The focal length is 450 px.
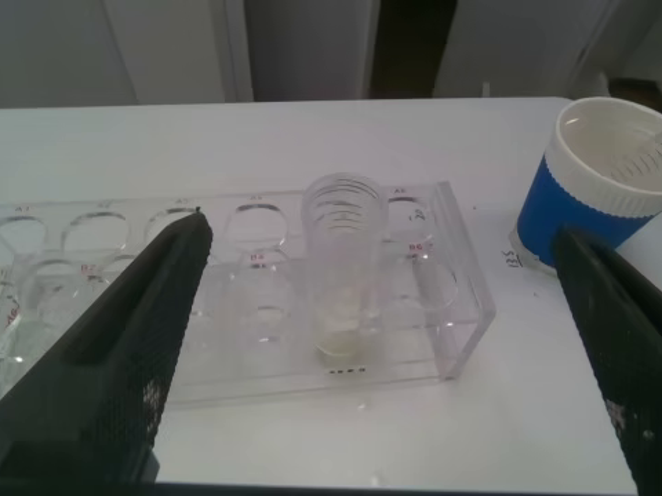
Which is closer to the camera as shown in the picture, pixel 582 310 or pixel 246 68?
pixel 582 310

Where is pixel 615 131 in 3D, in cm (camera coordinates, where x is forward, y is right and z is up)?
(25.2, 16.4, 6.7)

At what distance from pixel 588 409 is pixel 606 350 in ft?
0.572

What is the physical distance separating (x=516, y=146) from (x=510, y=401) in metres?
0.212

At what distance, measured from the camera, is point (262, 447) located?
0.216 meters

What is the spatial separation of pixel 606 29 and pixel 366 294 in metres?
1.435

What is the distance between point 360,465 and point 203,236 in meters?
0.151

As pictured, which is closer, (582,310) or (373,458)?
(582,310)

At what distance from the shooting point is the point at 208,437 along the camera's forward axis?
21.7 centimetres

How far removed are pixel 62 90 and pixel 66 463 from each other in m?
1.293

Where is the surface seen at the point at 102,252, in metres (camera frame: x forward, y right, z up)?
(0.203, -0.102, -0.002)

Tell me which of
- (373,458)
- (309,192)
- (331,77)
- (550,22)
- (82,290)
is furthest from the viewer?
(550,22)

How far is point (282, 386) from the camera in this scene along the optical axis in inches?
9.13

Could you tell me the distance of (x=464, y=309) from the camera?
193mm

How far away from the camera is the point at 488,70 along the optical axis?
4.482ft

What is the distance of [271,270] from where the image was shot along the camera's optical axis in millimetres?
220

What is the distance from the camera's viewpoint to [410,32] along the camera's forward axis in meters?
1.807

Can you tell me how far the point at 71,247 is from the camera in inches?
8.14

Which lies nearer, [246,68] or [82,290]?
[82,290]

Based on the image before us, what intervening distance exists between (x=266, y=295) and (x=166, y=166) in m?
0.156

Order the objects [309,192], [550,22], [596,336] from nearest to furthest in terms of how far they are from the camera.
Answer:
1. [596,336]
2. [309,192]
3. [550,22]

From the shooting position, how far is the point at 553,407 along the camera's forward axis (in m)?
0.234

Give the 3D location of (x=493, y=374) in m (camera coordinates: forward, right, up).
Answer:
(0.244, 0.090, -0.070)
